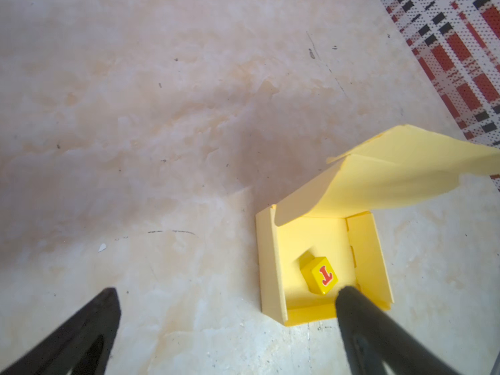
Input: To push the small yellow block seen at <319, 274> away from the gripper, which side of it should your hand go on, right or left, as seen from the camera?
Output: left
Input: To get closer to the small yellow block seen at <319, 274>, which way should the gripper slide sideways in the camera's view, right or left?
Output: right
